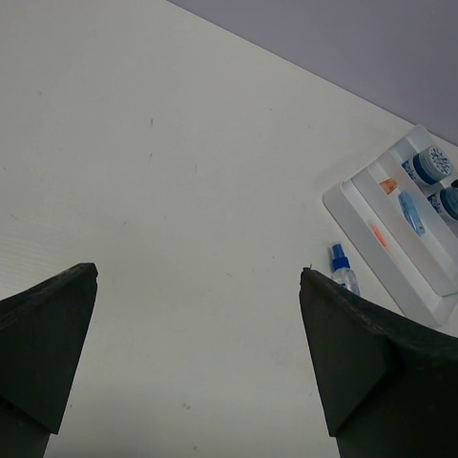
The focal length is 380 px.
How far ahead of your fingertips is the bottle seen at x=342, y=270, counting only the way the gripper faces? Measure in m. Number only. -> 0.216
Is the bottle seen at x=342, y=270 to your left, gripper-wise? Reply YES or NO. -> NO
